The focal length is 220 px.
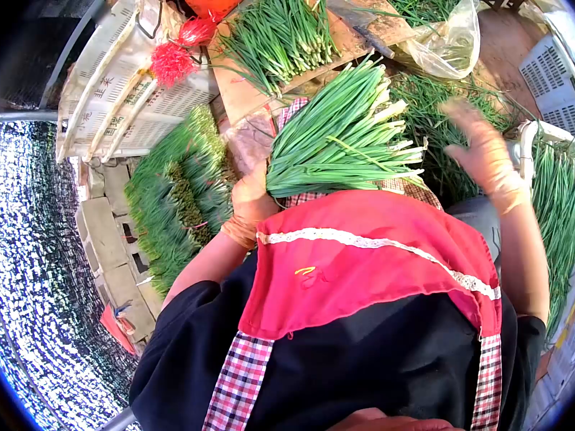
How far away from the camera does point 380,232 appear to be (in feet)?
0.58

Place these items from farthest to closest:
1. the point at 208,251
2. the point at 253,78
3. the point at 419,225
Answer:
the point at 253,78 → the point at 208,251 → the point at 419,225

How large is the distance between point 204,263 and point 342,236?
21.9cm

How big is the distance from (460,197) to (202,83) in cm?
99.1

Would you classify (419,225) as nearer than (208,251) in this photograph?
Yes

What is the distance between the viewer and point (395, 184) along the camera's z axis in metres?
0.50

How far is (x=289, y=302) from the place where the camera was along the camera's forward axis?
147 mm

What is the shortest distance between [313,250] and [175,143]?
0.97 metres

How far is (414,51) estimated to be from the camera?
36.0 cm

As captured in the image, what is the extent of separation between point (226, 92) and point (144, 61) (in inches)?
11.66

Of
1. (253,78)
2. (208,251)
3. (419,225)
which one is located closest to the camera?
(419,225)

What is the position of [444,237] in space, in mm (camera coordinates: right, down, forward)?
(142, 21, 163)

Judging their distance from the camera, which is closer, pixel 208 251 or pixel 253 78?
pixel 208 251

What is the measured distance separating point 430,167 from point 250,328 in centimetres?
65.0

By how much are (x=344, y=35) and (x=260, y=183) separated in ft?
1.46

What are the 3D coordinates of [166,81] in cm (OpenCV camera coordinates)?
(-36.7, -39.2, 49.2)

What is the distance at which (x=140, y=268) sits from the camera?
117.1cm

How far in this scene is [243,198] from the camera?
0.33 m

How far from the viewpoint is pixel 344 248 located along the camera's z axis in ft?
0.56

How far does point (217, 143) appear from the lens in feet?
2.71

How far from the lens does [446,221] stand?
0.19m

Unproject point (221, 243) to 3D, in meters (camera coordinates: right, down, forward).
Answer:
(-0.099, 0.042, 0.318)
